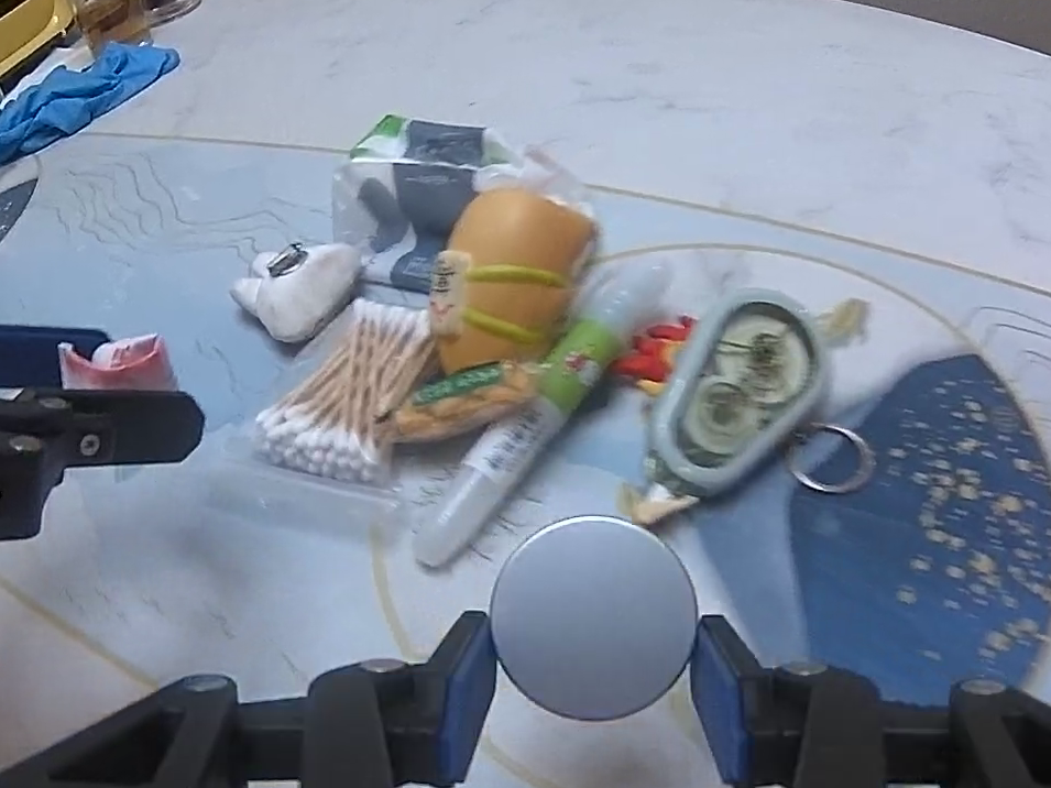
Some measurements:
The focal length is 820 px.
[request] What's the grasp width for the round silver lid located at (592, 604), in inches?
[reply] Close to 1.4 inches.
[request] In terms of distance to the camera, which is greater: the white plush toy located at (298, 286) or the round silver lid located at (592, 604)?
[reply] The white plush toy is deeper.
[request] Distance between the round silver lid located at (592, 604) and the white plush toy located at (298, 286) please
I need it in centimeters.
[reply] Approximately 23.3 centimeters.
